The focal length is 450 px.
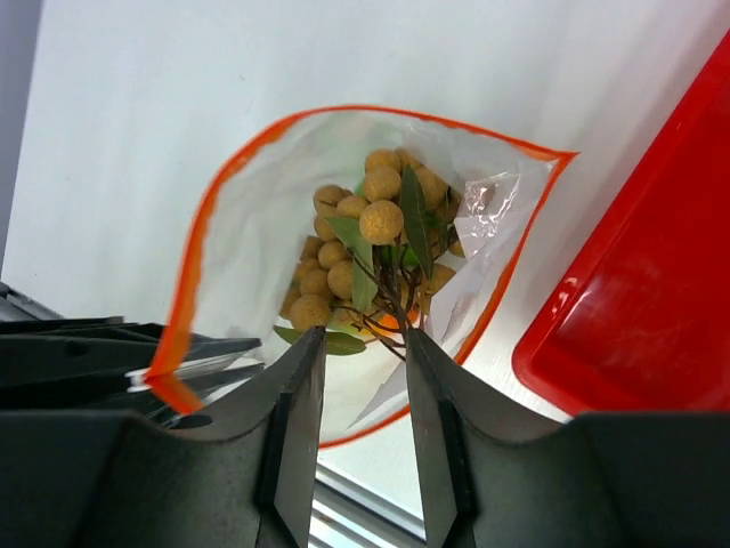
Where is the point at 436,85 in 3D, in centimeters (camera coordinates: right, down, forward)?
(5.7, -16.7, 38.3)

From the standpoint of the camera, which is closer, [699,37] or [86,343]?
[86,343]

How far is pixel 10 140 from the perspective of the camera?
23.25 inches

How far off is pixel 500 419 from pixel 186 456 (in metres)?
0.050

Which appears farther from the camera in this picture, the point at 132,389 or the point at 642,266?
the point at 642,266

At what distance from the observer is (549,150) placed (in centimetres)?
33.6

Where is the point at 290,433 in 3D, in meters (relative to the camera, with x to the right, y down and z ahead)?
(-0.015, 0.029, 0.083)

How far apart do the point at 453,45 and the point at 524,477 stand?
398 mm

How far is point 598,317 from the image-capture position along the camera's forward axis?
35.1 cm

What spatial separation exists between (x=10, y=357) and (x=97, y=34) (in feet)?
1.621

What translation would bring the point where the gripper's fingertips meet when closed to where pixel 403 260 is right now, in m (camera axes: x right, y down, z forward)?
(0.019, -0.029, 0.087)

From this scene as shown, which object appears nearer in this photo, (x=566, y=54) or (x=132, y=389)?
(x=132, y=389)

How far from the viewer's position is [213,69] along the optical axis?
18.19 inches

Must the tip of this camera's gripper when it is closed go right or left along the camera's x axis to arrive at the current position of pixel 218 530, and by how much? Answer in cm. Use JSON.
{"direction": "left", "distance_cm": 1.7}

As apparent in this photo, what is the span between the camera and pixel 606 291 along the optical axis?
34.7 cm

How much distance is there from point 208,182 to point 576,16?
372mm

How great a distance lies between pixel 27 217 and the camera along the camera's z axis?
1.916 ft

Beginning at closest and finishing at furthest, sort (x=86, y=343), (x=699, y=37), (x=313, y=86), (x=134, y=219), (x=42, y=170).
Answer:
1. (x=86, y=343)
2. (x=699, y=37)
3. (x=313, y=86)
4. (x=134, y=219)
5. (x=42, y=170)

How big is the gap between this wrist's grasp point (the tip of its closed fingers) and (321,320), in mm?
98

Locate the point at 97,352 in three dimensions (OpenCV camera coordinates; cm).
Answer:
(-12.3, 3.3, 20.0)

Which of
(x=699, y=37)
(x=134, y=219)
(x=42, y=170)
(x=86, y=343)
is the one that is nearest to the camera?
(x=86, y=343)

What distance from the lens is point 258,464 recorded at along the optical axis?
6.1 centimetres

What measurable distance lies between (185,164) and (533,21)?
36.5 cm

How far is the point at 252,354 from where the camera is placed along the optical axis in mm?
236

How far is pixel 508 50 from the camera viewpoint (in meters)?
0.361

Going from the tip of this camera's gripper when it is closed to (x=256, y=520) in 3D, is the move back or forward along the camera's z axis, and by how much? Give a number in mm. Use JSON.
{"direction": "back", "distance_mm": 83}

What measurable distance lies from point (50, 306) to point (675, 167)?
0.703m
